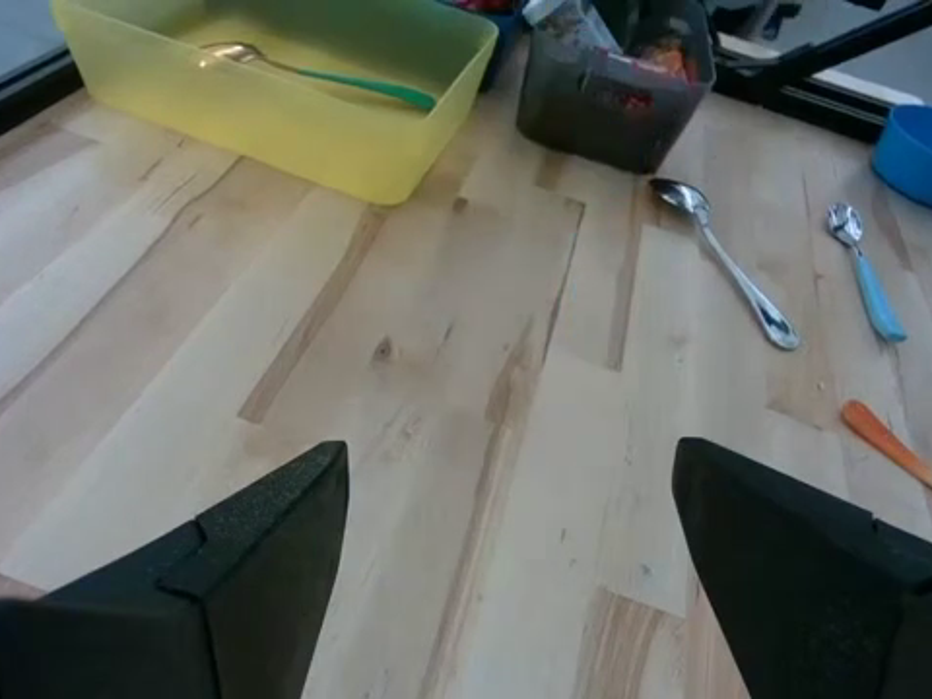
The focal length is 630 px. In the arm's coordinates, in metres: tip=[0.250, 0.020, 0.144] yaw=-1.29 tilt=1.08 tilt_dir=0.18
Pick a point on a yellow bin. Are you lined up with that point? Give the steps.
Yellow bin: pixel (338, 134)
Spot straight below the gripper: (403, 693)
Offset right in the image ≈ -0.063 m
Offset up in the image ≈ 0.293 m
Image right, in the arm's axes = (cos(yaw), sin(yaw)) = (cos(-1.29), sin(-1.29)) = (0.277, -0.961)
Image up, in the arm's axes = (-sin(yaw), cos(yaw)) = (0.961, 0.277)
Move = offset right × image right + offset up × image up = -0.063 × (0.277, -0.961) + 0.293 × (0.961, 0.277) = (0.264, 0.142) m
Goal = tip + move = (0.250, 0.020) + (0.264, 0.142) = (0.514, 0.162) m
Distance to move = √(0.264² + 0.142²) = 0.300 m
Lined up (within 0.02 m)? 0.300 ≥ 0.02, so no
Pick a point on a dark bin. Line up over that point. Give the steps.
Dark bin: pixel (604, 109)
Spot straight below the gripper: (403, 693)
Offset right in the image ≈ 0.121 m
Offset up in the image ≈ 0.391 m
Image right, in the arm's axes = (cos(yaw), sin(yaw)) = (cos(-1.29), sin(-1.29)) = (0.277, -0.961)
Image up, in the arm's axes = (-sin(yaw), cos(yaw)) = (0.961, 0.277)
Move = offset right × image right + offset up × image up = 0.121 × (0.277, -0.961) + 0.391 × (0.961, 0.277) = (0.409, -0.008) m
Goal = tip + move = (0.250, 0.020) + (0.409, -0.008) = (0.659, 0.012) m
Distance to move = √(0.409² + (-0.008)²) = 0.409 m
Lined up before moving (within 0.02 m)? 0.409 ≥ 0.02, so no
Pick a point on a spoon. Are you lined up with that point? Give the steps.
Spoon: pixel (682, 197)
Spot straight below the gripper: (403, 693)
Offset right in the image ≈ 0.188 m
Offset up in the image ≈ 0.344 m
Image right, in the arm's axes = (cos(yaw), sin(yaw)) = (cos(-1.29), sin(-1.29)) = (0.277, -0.961)
Image up, in the arm's axes = (-sin(yaw), cos(yaw)) = (0.961, 0.277)
Move = offset right × image right + offset up × image up = 0.188 × (0.277, -0.961) + 0.344 × (0.961, 0.277) = (0.383, -0.085) m
Goal = tip + move = (0.250, 0.020) + (0.383, -0.085) = (0.633, -0.065) m
Distance to move = √(0.383² + (-0.085)²) = 0.392 m
Lined up (within 0.02 m)? 0.392 ≥ 0.02, so no
